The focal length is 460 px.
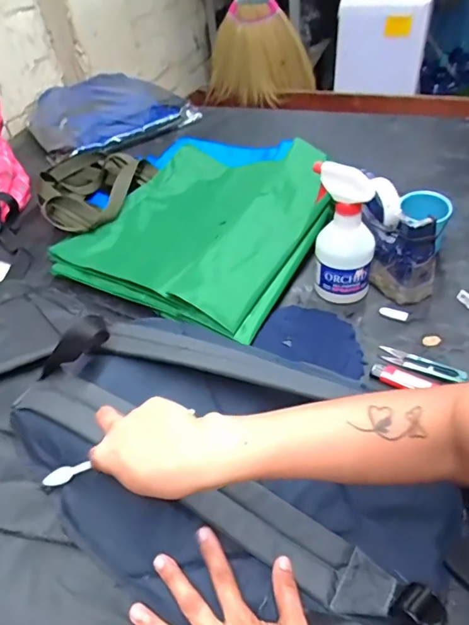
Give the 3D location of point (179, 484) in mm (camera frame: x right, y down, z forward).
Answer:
(-40, 123, 330)

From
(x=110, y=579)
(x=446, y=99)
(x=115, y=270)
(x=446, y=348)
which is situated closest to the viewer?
(x=110, y=579)

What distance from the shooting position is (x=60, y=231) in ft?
2.723

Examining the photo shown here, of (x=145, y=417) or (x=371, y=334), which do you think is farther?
(x=371, y=334)

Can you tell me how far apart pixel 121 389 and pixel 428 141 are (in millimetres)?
856

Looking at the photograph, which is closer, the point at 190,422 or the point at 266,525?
the point at 190,422

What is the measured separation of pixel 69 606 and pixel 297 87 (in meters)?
1.763

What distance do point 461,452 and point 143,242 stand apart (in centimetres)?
58.5

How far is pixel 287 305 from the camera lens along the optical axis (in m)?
0.671

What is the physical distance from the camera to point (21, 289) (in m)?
0.671

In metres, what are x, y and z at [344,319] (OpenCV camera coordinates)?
(0.152, 0.010, 0.635)

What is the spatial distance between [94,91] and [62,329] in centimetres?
92.2

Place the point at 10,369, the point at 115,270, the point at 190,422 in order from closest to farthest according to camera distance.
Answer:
the point at 190,422 < the point at 10,369 < the point at 115,270

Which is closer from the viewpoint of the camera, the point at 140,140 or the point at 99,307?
the point at 99,307

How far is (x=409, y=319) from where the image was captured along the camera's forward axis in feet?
2.028

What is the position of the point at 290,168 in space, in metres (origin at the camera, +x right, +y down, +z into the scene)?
(0.092, -0.237, 0.755)

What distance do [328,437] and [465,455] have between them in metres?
0.097

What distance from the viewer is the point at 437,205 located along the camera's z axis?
2.236ft

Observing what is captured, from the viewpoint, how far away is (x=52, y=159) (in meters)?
1.077

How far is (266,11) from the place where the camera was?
5.205 ft

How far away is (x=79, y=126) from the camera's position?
3.730 ft

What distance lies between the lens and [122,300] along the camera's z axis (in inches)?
26.93

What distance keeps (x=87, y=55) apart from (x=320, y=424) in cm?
137.4
